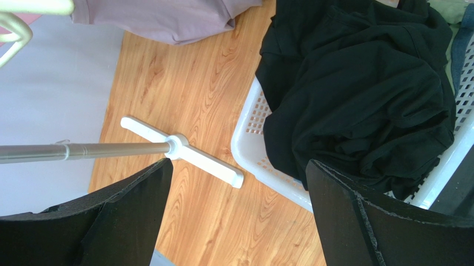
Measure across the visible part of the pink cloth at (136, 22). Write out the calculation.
Real size: about 27.6 cm
Opposite edges: (73, 22), (234, 22)
Apparent size = 234 - 73 = 161 px
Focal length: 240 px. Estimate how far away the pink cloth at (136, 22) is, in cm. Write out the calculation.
Depth = focal length * real size / apparent size = 240 * 27.6 / 161 = 41.1 cm
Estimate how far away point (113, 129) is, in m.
0.679
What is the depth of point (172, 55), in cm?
57.3
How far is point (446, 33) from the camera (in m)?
0.276
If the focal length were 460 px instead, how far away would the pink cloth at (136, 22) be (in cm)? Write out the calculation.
Depth = focal length * real size / apparent size = 460 * 27.6 / 161 = 78.9 cm
